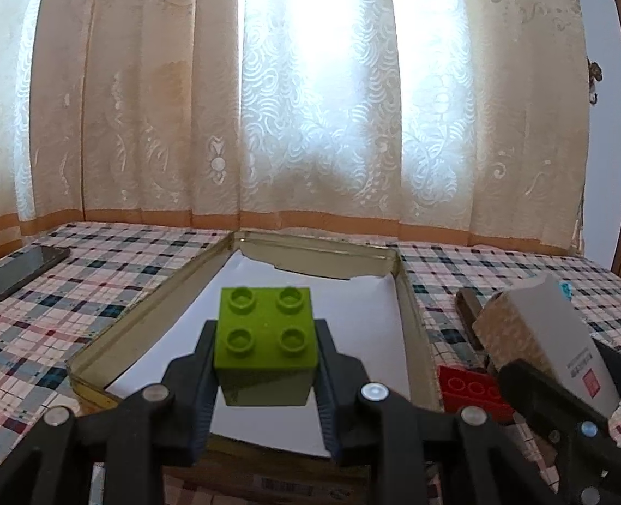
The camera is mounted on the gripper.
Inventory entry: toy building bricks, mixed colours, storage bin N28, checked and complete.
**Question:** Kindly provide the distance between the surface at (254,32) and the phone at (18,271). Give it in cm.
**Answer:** 48.3

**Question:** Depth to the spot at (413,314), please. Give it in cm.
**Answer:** 25.5

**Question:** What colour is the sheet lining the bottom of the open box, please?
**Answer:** The sheet lining the box is white.

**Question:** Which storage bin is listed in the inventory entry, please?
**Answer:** Storage bin N28.

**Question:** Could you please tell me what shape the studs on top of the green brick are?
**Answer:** The studs on the green brick are round.

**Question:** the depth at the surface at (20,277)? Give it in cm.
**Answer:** 28.9

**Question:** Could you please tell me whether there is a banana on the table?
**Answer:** No, there is no banana in view on the table.

